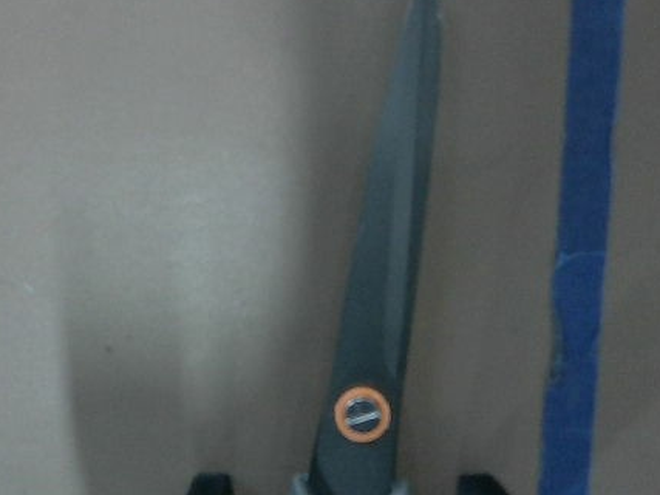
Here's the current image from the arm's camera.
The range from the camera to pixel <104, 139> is 5 in.
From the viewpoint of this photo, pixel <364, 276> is 6 in away.
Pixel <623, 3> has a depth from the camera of 5 in.
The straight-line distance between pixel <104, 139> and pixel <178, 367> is 2 in.
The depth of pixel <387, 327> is 6 in.
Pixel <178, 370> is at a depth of 6 in.
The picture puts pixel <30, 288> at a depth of 6 in.
